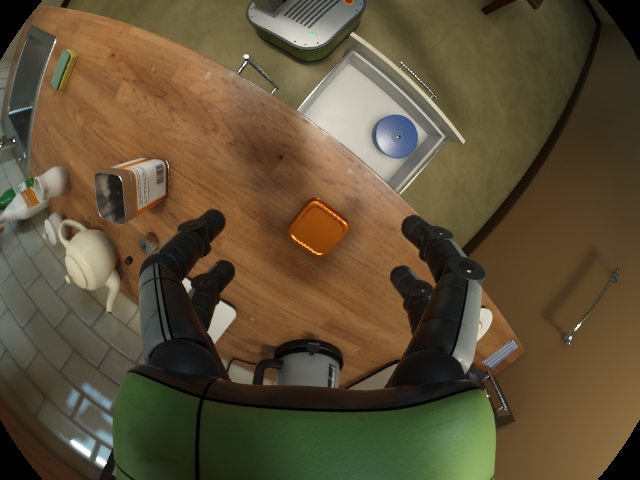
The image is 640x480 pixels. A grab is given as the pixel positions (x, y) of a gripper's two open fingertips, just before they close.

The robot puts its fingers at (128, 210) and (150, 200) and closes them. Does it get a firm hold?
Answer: Yes

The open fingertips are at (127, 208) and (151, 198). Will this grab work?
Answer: Yes

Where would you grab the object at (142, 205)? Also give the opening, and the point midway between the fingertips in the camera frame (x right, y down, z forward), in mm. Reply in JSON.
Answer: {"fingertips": [[118, 179], [119, 154]], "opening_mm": 38, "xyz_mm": [-293, -105, 214]}

